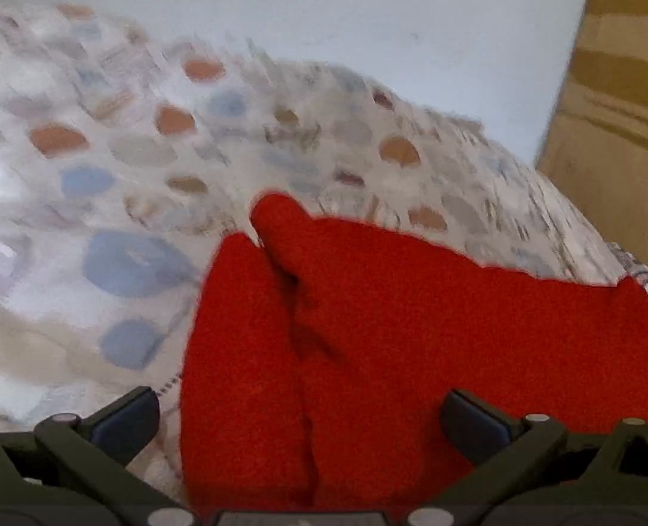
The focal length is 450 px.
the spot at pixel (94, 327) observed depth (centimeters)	21
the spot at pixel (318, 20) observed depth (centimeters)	133
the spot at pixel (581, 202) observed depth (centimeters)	127
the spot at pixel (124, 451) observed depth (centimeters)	10
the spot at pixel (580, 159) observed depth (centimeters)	130
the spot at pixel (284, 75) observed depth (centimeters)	61
